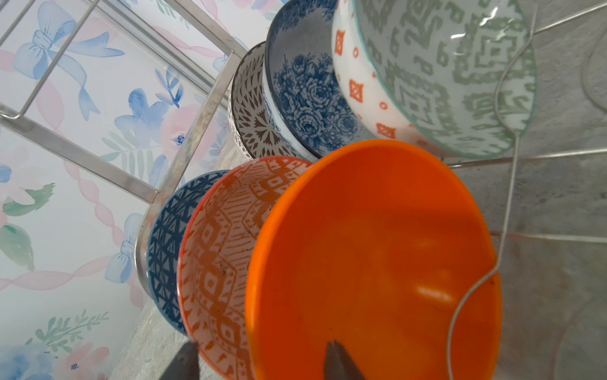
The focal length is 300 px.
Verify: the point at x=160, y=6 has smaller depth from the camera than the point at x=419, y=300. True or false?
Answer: false
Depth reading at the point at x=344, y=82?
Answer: 0.148 m
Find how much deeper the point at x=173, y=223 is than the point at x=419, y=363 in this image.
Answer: 0.061 m
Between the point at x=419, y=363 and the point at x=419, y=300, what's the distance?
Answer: 0.023 m
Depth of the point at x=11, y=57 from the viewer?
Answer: 0.463 m
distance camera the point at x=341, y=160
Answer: 0.110 m
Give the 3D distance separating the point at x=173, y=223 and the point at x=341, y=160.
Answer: 0.135 m
